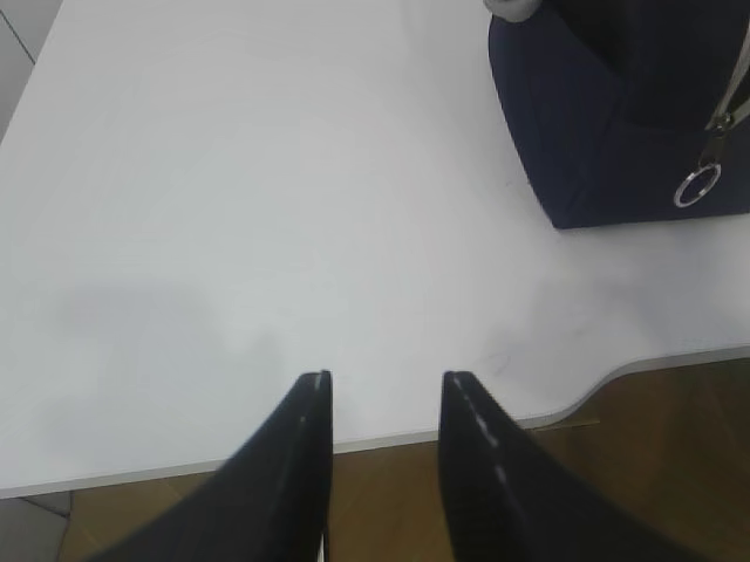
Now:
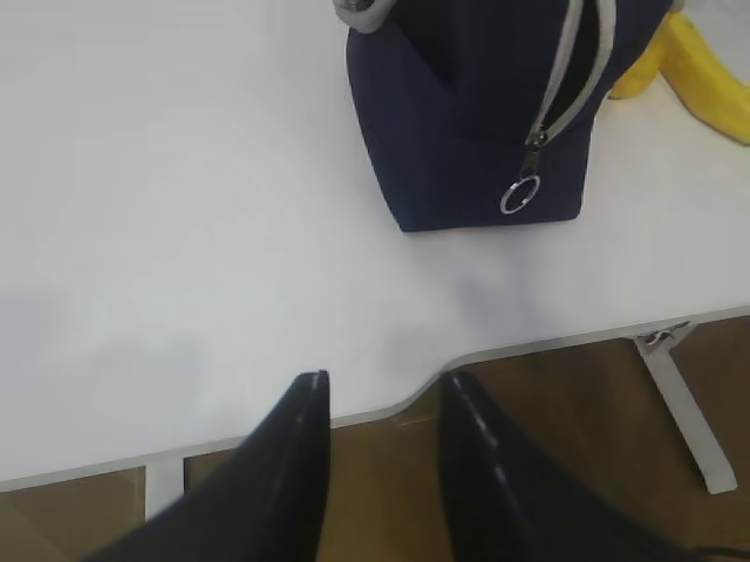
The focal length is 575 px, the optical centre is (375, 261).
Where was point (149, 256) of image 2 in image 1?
[303, 258]
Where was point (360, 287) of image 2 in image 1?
[512, 288]
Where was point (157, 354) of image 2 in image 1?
[314, 352]
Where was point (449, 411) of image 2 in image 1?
on the gripper
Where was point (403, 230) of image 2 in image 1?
[556, 227]
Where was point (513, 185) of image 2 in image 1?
[691, 175]
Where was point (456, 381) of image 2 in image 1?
on the gripper
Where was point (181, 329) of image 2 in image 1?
[335, 329]
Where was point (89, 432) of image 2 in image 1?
[257, 425]
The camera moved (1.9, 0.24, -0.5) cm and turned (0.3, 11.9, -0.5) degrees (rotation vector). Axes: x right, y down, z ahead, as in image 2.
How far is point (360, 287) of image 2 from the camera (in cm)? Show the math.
Match in image 1: (512, 288)
Lens distortion: small
Without the rotation = (512, 288) rotated by (-0.3, -11.9, 0.5) degrees = (390, 291)
Disparity in x = 390 - 360 = 30 px
Pixels from centre = 390 - 375 = 15 px
Depth = (focal length × move right - pixels from centre × move ahead) / disparity = (575 × 1.9 - 15 × (-0.5)) / 30 = (1092.5 - (-7.5)) / 30 = 1100 / 30 = 36.7 cm
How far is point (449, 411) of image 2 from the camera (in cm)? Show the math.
Match in image 1: it moves with the camera, so can't triangulate
Depth ≈ 10.2 cm
